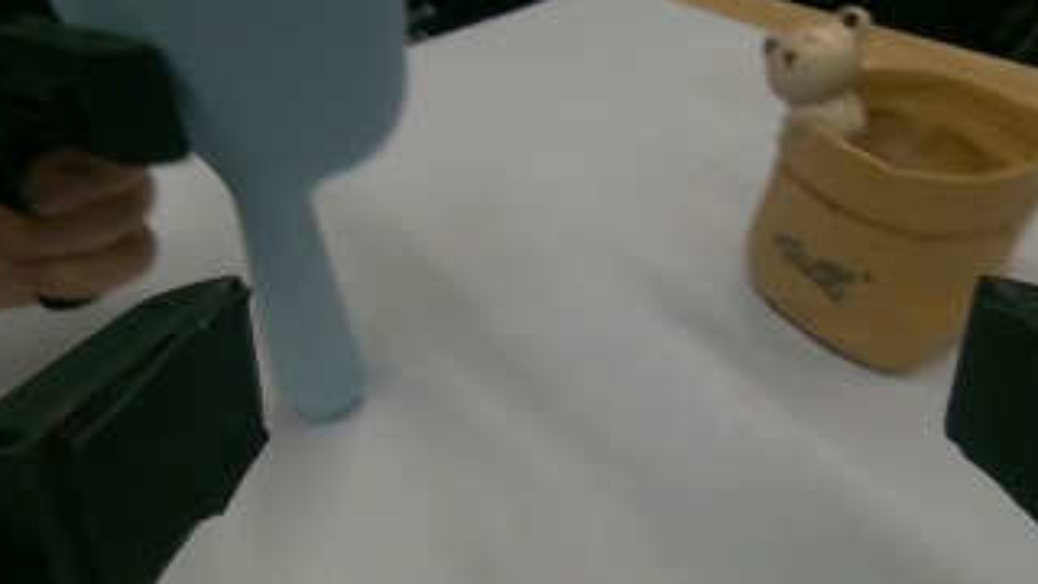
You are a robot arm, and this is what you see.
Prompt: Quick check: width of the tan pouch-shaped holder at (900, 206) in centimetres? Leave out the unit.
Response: 7.5

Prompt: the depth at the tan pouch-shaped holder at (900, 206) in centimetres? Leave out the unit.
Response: 19.7

